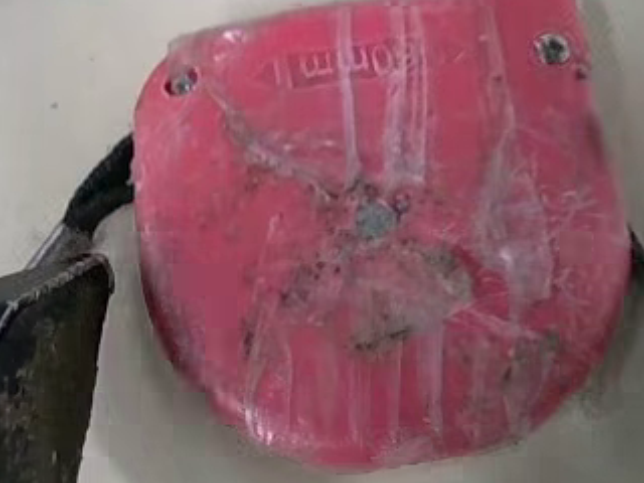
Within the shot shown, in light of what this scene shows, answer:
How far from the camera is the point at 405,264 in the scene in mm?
88

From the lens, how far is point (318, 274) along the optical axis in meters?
0.09

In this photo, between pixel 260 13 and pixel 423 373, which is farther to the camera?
pixel 260 13

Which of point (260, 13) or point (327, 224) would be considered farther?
point (260, 13)

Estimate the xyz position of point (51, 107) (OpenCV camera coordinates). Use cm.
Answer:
(-4.1, -2.0, 11.8)

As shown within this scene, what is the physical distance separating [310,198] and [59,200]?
0.04 metres

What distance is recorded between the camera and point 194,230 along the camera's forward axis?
9.2 centimetres

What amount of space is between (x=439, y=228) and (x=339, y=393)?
21 millimetres

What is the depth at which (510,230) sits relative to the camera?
0.09m

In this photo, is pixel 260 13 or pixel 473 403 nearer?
pixel 473 403

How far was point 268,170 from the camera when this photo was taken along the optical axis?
0.306 ft

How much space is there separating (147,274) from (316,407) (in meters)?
0.03

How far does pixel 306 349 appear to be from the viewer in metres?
0.09

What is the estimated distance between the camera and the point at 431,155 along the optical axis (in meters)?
0.09

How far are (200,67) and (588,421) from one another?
0.219 ft

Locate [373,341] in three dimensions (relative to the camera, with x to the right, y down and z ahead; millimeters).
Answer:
(6, 11, 86)

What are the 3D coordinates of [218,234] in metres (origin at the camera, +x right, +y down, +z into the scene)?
(-0.012, -0.001, 0.092)

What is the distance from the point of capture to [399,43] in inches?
3.78

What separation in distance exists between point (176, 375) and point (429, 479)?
0.118 feet

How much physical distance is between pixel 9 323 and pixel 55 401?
0.01 meters

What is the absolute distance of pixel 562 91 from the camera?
0.09 metres
